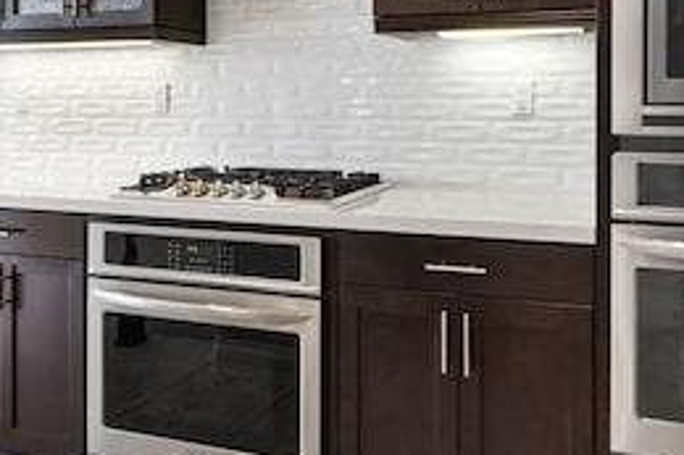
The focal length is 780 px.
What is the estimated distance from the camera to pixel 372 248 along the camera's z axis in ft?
7.34

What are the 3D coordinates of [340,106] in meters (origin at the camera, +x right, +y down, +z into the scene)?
(0.00, -0.46, 2.93)

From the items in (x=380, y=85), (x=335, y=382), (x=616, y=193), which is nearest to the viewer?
(x=616, y=193)

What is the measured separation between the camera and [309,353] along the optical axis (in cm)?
234

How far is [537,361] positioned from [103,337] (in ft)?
4.50

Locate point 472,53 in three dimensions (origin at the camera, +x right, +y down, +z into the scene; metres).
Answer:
(0.46, -0.62, 2.69)

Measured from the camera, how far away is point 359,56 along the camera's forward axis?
2863mm

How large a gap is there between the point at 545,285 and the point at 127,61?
2.07 metres

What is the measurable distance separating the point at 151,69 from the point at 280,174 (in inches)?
32.7

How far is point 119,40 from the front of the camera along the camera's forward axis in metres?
2.94

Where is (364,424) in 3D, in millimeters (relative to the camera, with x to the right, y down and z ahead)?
(72, 539, 2325)

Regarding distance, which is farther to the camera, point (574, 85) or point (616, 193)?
point (574, 85)

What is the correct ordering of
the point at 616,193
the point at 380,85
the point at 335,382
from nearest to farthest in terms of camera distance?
1. the point at 616,193
2. the point at 335,382
3. the point at 380,85

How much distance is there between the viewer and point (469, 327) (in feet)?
7.04

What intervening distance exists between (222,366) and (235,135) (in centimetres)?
102

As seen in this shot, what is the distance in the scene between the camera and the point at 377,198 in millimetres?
2522

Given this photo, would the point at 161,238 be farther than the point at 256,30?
No

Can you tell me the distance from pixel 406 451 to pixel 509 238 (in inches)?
26.4

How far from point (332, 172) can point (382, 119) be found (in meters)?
0.27

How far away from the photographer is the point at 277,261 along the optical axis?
2.35 meters

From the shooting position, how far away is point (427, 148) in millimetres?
2815

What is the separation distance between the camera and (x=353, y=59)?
2.87 m

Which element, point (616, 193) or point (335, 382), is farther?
point (335, 382)
